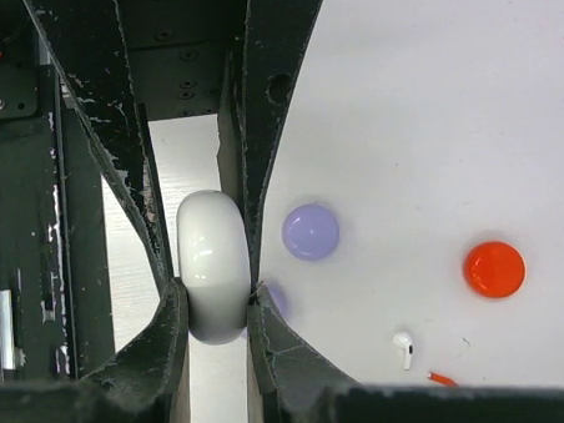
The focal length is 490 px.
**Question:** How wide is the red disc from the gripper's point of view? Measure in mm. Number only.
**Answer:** 49

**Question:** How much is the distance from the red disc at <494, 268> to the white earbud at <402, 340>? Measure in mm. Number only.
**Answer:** 98

